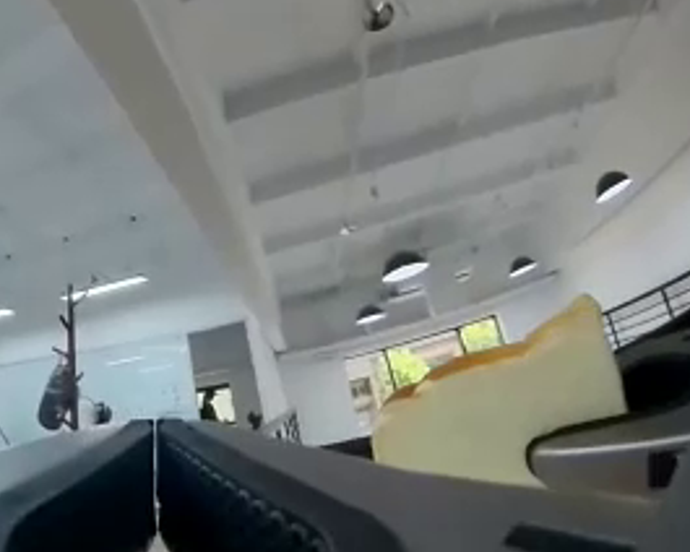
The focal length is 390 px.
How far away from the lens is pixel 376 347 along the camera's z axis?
6912 millimetres

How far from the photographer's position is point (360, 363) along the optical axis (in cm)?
672.2

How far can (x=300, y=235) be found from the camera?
19.421 ft

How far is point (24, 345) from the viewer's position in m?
4.597

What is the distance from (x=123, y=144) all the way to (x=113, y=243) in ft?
7.110

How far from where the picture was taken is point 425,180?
584.8 cm

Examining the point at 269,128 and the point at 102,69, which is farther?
the point at 269,128

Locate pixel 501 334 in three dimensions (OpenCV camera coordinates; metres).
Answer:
(2.696, 0.995, 7.299)

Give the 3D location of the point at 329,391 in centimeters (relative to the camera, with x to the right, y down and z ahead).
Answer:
(-18.2, 183.4, 646.7)

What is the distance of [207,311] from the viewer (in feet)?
17.689

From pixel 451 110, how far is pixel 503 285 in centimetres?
388.6

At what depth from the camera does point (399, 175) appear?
542.7 centimetres

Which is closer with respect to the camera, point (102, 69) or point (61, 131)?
point (102, 69)

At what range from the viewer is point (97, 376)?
4770mm

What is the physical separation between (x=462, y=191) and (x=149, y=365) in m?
5.232

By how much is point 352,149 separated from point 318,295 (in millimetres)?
3144

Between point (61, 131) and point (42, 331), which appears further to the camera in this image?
point (42, 331)
